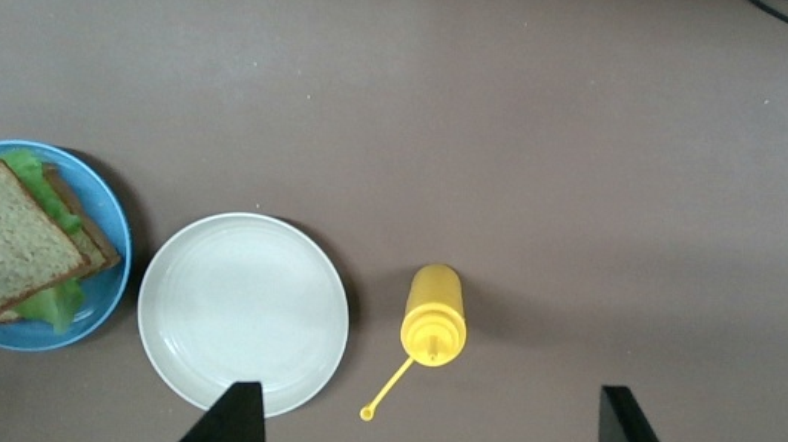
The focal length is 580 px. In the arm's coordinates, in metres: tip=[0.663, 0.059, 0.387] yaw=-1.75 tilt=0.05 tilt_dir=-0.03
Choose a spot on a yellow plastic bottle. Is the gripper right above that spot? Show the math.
Yellow plastic bottle: pixel (432, 327)
Where the gripper would land: (461, 223)
Error right in the picture ~ -0.018 m
Error up in the picture ~ -0.055 m
Picture right, in the arm's axes = (cos(yaw), sin(yaw)) = (cos(-1.75), sin(-1.75)) = (-0.178, -0.984)
Picture up, in the arm's axes = (-sin(yaw), cos(yaw)) = (0.984, -0.178)
Move = error right * picture right + error up * picture up = -0.018 * (-0.178, -0.984) + (-0.055) * (0.984, -0.178) = (-0.051, 0.028) m
New position = tip + move = (0.663, 0.059) + (-0.051, 0.028) = (0.612, 0.087) m
Distance to move = sqrt((-0.051)**2 + 0.028**2) = 0.058 m
Lined up (within 0.02 m)? 0.058 >= 0.02, so no
